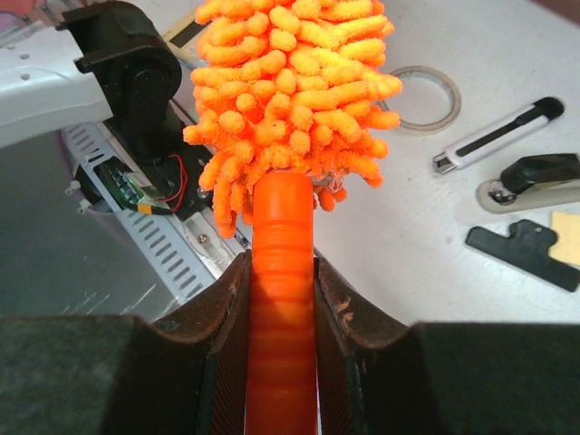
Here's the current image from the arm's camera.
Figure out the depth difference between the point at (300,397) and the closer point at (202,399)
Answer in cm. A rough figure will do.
5 cm

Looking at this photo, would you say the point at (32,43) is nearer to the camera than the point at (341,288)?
No

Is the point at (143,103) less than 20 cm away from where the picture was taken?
No

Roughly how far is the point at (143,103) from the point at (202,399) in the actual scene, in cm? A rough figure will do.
29 cm

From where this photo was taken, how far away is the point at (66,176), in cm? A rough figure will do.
39 cm

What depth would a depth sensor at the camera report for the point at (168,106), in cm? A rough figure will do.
35 cm

